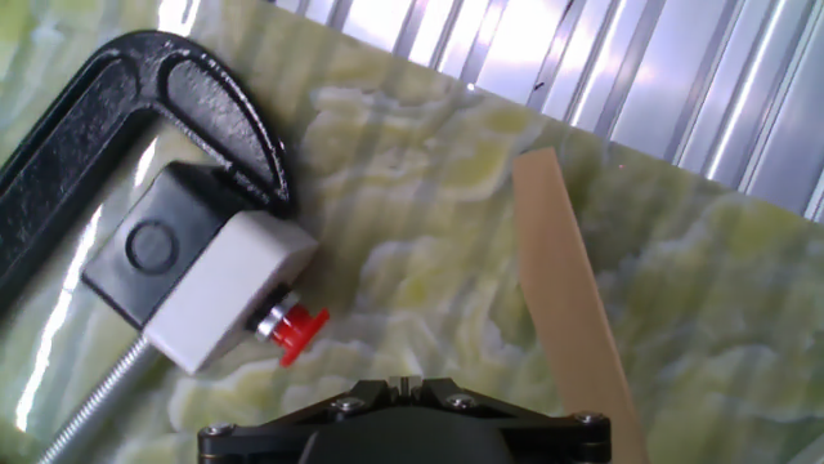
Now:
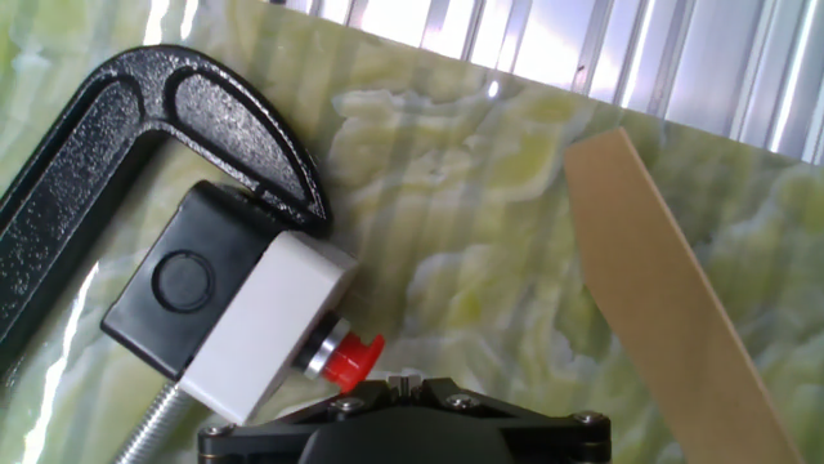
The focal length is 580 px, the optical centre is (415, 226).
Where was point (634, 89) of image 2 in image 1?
[584, 110]
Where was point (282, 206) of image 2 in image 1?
[250, 187]
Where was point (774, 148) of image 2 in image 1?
[710, 175]
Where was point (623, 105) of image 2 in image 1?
[573, 123]
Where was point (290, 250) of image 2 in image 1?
[244, 228]
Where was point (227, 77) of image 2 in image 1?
[214, 65]
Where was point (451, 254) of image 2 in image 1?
[403, 243]
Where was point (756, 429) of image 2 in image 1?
[619, 425]
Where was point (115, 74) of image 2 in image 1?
[116, 54]
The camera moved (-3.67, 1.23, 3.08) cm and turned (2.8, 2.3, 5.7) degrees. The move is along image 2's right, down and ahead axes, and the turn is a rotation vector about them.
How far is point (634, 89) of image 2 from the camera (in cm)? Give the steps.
Same point in image 1: (584, 110)
Lens distortion: small
Without the rotation = (584, 110) rotated by (-2.8, -2.3, -5.7) degrees = (547, 126)
Parallax in x = 547 − 634 = -87 px
Pixels from centre = 547 − 415 = 132 px
Depth = (focal length × move right − pixels from centre × move ahead) / parallax = (580 × (-3.67) − 132 × 3.08) / (-87) = (-2128.6 − 406.56) / (-87) = -2535.16 / (-87) = 29.1 cm
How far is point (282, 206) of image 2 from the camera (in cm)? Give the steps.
Same point in image 1: (250, 187)
Lens distortion: small
Without the rotation = (250, 187) rotated by (-2.8, -2.3, -5.7) degrees = (223, 233)
Parallax in x = 223 − 282 = -59 px
Pixels from centre = 223 − 415 = -192 px
Depth = (focal length × move right − pixels from centre × move ahead) / parallax = (580 × (-3.67) − (-192) × 3.08) / (-59) = (-2128.6 − (-591.36)) / (-59) = -1537.24 / (-59) = 26.1 cm
